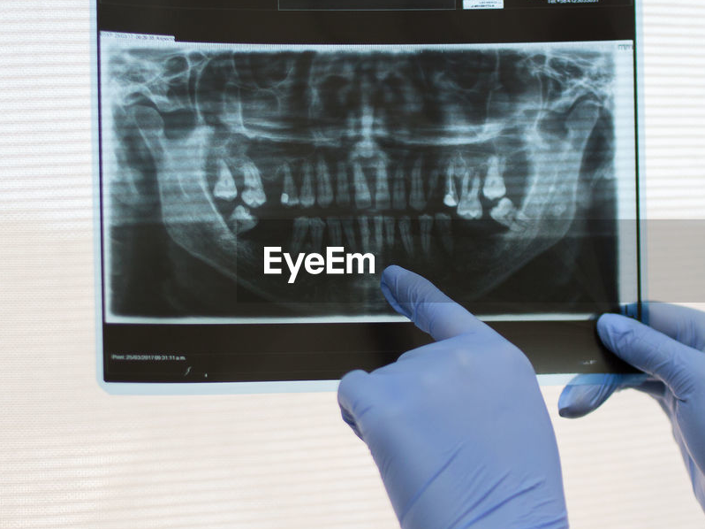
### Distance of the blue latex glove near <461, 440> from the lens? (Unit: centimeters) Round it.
about 31 cm

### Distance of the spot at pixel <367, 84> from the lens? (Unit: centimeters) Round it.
about 35 cm

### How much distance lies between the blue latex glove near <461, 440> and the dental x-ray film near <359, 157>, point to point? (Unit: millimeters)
about 141 mm

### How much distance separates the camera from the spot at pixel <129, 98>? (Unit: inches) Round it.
about 13 in

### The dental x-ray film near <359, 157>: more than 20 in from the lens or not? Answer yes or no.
no

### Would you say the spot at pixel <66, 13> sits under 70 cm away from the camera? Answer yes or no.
yes

